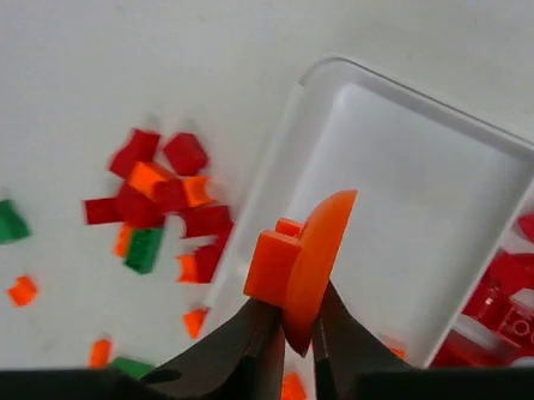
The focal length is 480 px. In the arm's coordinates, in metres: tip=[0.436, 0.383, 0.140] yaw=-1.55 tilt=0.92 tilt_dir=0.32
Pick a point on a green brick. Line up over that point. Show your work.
Green brick: pixel (144, 242)
Where the gripper would land: (376, 257)
Error right in the picture ~ -0.144 m
Error up in the picture ~ 0.006 m
Picture right, in the arm's axes = (cos(yaw), sin(yaw)) = (cos(-1.55), sin(-1.55)) = (0.021, -1.000)
Picture up, in the arm's axes = (-sin(yaw), cos(yaw)) = (1.000, 0.021)
Move = error right * picture right + error up * picture up = -0.144 * (0.021, -1.000) + 0.006 * (1.000, 0.021) = (0.003, 0.144) m
Target = tip + move = (0.436, 0.383) + (0.003, 0.144) = (0.439, 0.527) m
Distance to move = sqrt(0.003**2 + 0.144**2) = 0.144 m
Lined up before moving (within 0.02 m)? 0.144 >= 0.02, so no
